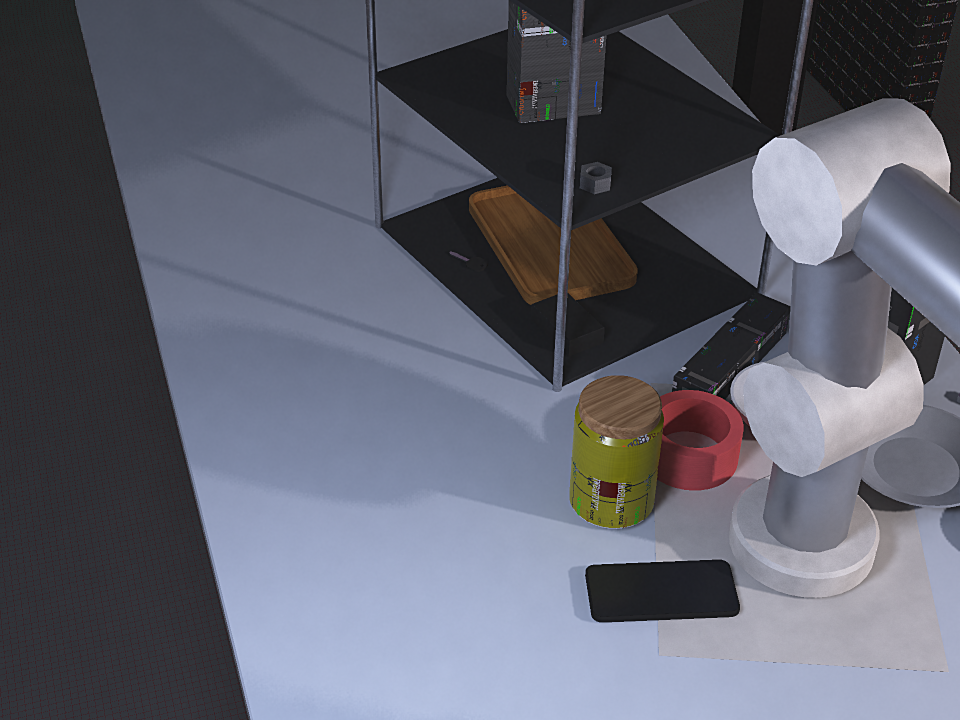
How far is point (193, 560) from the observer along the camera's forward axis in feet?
8.81

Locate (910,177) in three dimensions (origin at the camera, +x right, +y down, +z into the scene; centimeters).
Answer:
(34.3, -14.5, 121.2)

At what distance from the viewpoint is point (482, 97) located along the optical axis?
1749 millimetres

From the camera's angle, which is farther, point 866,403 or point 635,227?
point 635,227

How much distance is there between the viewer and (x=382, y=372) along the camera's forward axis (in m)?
1.72

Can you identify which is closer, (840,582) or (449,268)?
(840,582)

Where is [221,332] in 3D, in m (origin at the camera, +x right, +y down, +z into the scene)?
(-0.301, -0.032, 1.767)

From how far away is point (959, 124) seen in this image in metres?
3.82

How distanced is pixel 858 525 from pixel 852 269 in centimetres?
33.4

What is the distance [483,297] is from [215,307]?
0.32 m

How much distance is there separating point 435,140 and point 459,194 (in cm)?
14.4

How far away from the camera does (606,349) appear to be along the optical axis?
5.711 feet

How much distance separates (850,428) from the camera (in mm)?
1336

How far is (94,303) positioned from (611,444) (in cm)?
202.9

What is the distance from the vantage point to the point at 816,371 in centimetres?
133.5

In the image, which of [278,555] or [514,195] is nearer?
[278,555]

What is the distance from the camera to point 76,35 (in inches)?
162.52
